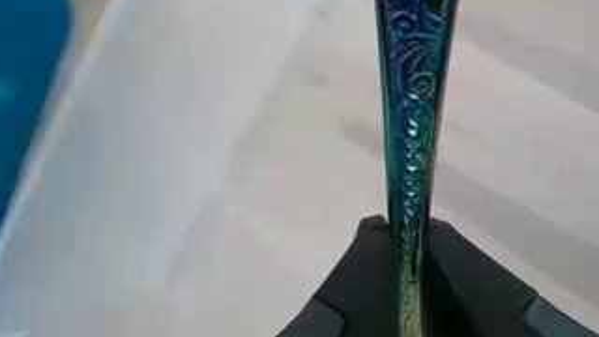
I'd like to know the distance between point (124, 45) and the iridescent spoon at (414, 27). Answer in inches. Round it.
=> 7
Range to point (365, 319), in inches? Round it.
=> 3
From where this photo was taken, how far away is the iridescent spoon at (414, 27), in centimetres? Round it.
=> 8
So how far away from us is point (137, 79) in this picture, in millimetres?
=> 226
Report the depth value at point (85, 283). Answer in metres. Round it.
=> 0.24
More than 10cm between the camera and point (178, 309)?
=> Yep.
